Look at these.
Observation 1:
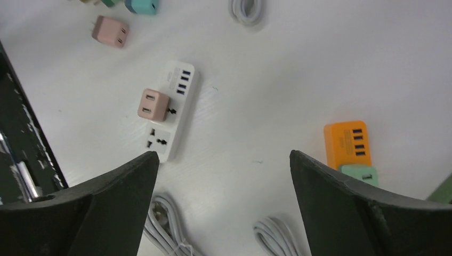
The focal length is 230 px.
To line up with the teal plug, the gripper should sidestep right.
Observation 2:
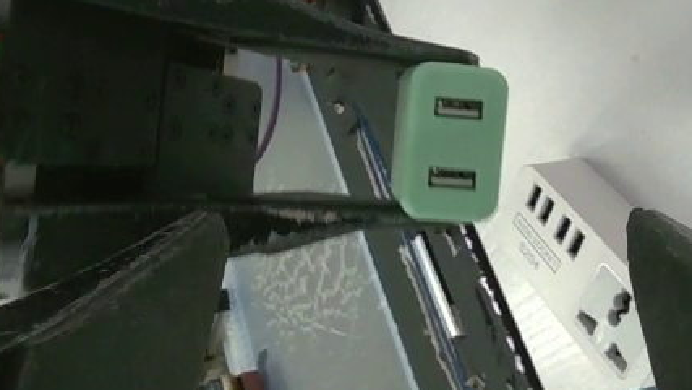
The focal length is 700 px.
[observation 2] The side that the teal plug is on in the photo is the right.
